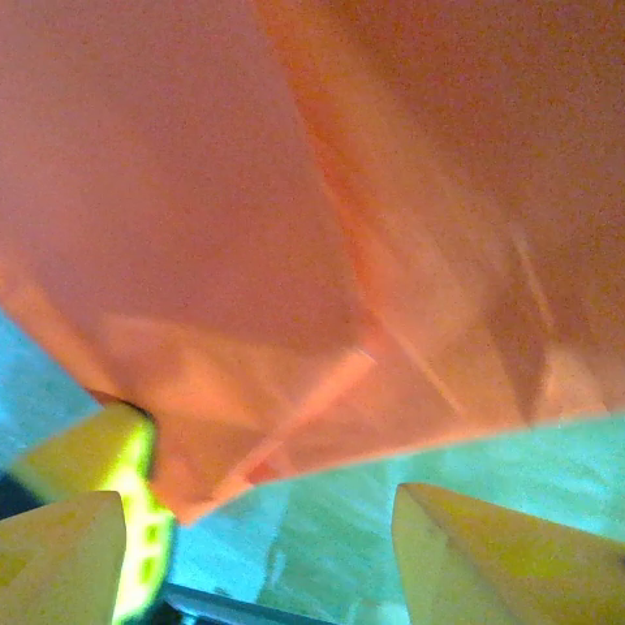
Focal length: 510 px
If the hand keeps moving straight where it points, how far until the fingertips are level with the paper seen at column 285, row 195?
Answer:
roughly 2.4 cm
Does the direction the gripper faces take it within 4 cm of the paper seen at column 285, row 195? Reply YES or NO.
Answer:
NO
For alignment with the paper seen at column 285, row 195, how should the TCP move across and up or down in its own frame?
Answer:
right 0.5 cm, up 5.3 cm
